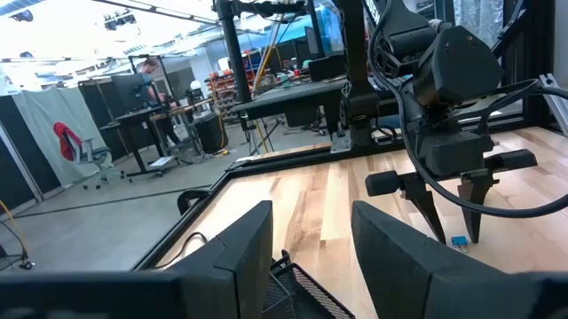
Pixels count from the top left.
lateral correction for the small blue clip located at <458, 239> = right
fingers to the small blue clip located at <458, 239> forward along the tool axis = 7.7 in
